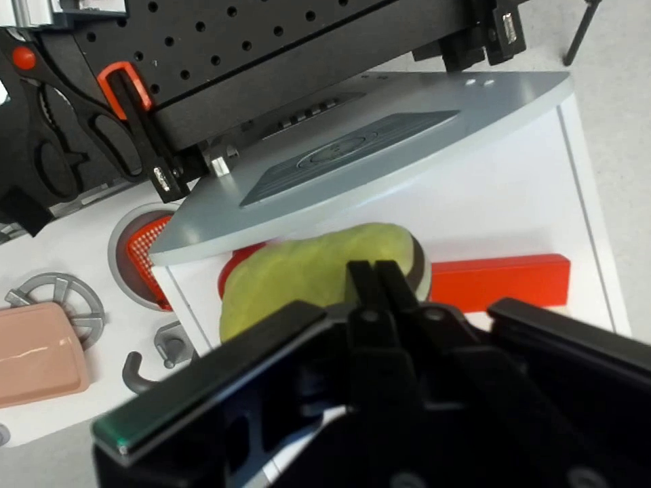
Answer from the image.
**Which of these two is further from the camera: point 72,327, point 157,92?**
My answer is point 72,327.

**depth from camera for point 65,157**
Maybe 38.2 centimetres.

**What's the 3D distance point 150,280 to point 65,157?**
About 35.4 centimetres.

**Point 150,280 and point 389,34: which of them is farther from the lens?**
Point 150,280.

